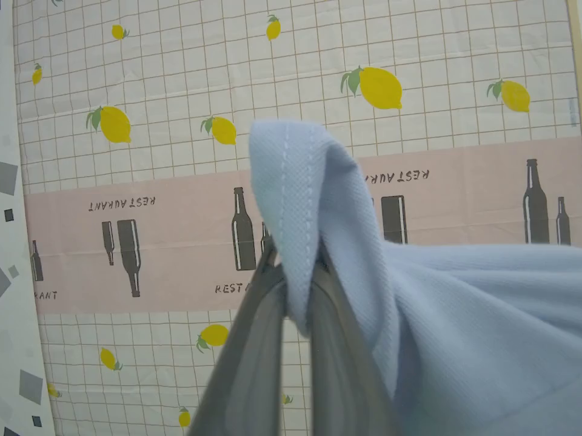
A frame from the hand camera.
Guess how far point (247,216) is from the lens.
Around 25.6 inches.

Guess how far point (414,210) is from the lens.
Around 24.2 inches.

Tell me the distance from the camera to point (285,64).
Around 24.4 inches.

what depth is point (16,174) at
Around 27.7 inches.

distance point (414,210) and point (311,33)
Around 17.0 inches.

